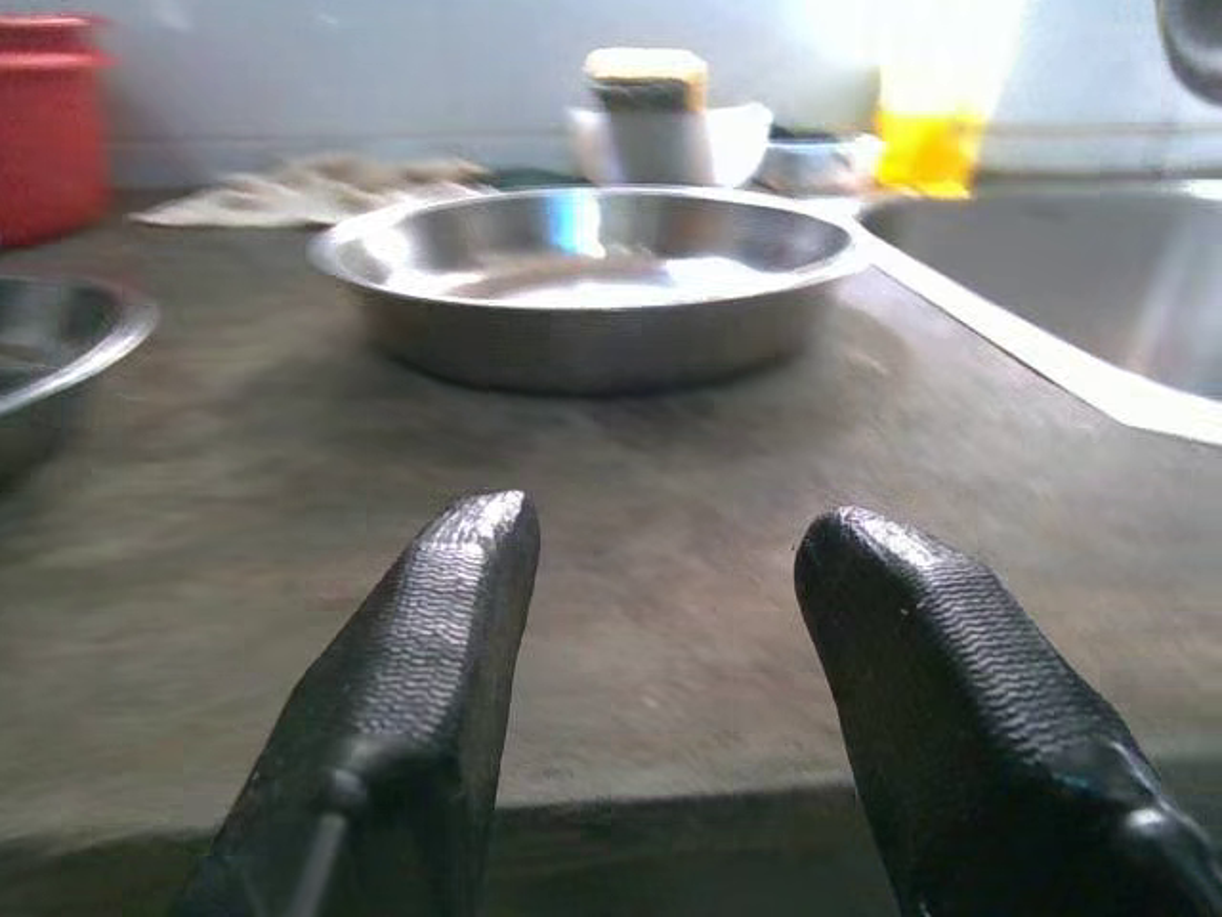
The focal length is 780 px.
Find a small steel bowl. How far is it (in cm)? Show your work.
Pixel: (472, 319)
Edges: (354, 290), (825, 290)
Apparent size = 825 - 354 = 471 px
Physical size: about 13.4 cm
Depth = focal length * physical size / apparent size = 780 * 13.4 / 471 = 22.2 cm
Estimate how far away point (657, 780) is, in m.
0.11
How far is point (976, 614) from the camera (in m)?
0.07
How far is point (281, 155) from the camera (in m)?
0.57
